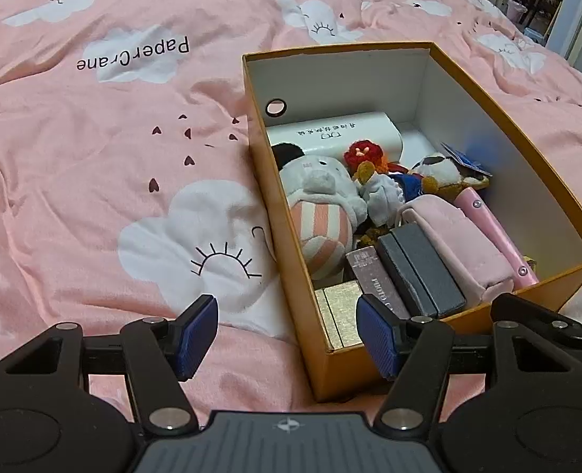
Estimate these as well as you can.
Estimate the camera's range to the point at (365, 389). 24.1 cm.
In this picture, how far from the camera is the point at (126, 112)? 43.0 cm.
Estimate depth: the point at (81, 179). 32.9 cm.
So how far away from us is the point at (471, 288) in this picture? 23.5 cm.
Quick one: depth of the point at (110, 418)? 5.9 cm.
